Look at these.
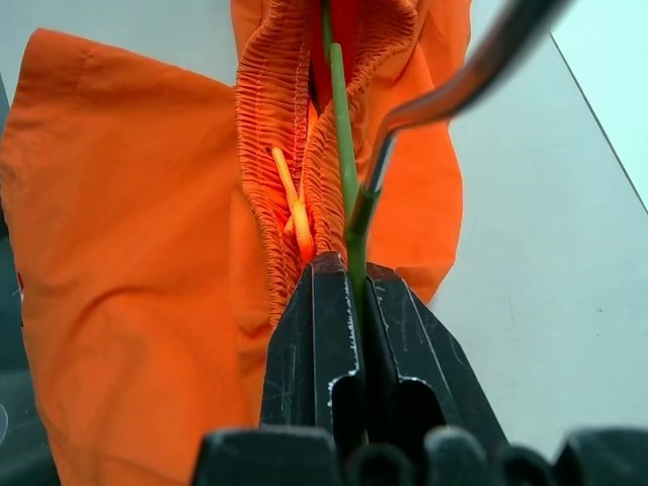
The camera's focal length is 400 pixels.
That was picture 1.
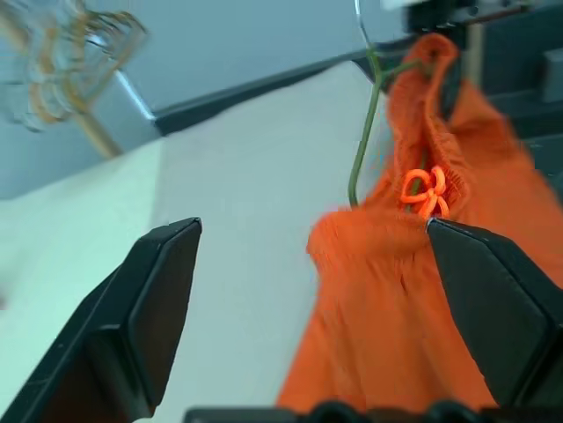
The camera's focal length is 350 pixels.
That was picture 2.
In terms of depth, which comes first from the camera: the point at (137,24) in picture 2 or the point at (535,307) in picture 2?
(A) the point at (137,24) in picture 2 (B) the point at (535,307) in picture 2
B
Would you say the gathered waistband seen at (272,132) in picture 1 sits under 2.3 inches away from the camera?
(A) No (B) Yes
A
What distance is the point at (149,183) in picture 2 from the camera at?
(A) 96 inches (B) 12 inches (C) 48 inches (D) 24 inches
D
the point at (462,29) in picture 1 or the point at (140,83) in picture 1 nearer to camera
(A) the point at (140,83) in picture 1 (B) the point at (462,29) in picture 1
B
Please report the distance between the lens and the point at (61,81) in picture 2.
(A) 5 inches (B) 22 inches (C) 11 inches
B
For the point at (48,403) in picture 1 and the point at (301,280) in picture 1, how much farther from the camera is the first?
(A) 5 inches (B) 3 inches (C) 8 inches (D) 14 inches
A
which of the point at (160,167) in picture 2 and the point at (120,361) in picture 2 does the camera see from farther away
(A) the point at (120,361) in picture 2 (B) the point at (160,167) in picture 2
B
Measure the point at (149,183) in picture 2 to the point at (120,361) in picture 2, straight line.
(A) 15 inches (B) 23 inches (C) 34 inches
B
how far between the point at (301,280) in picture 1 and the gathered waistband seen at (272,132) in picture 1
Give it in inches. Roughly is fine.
3 inches
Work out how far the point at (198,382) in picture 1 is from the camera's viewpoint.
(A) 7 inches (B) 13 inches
A
